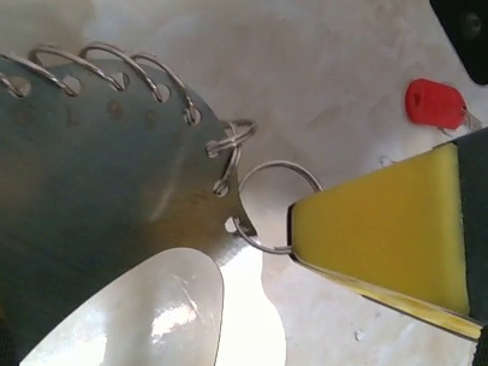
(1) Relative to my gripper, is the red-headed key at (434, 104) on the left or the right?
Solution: right
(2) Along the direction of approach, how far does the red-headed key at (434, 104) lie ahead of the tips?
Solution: about 16.1 cm
